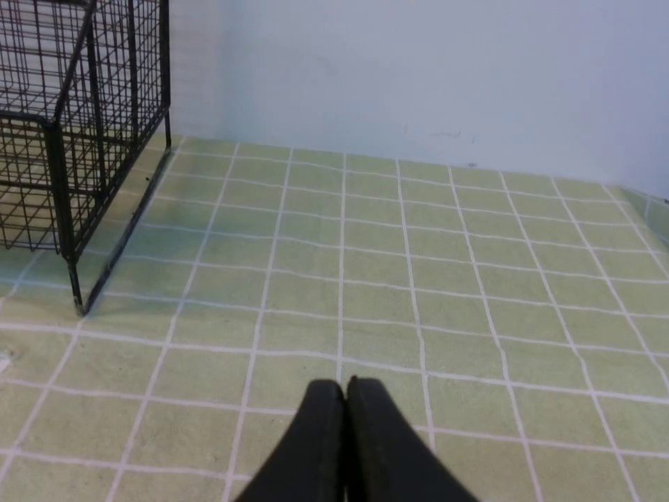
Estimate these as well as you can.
**Question:** Estimate the distance from the camera to the surface at x=410, y=284.
**Answer:** 414 millimetres.

**Question:** i need the depth for the surface at x=638, y=249
**Answer:** 492 millimetres.

**Question:** What's the depth to the surface at x=119, y=257?
**Answer:** 398 millimetres.

**Question:** Could you tell me how far apart the surface at x=562, y=148 and the surface at x=638, y=249 really are?
**Answer:** 121 millimetres.

**Question:** Camera-to-surface at x=17, y=398 range?
**Answer:** 298 millimetres.

**Question:** the depth at the surface at x=562, y=148?
**Answer:** 567 millimetres.

**Question:** Depth estimate for the surface at x=209, y=279, please.
**Answer:** 391 millimetres.

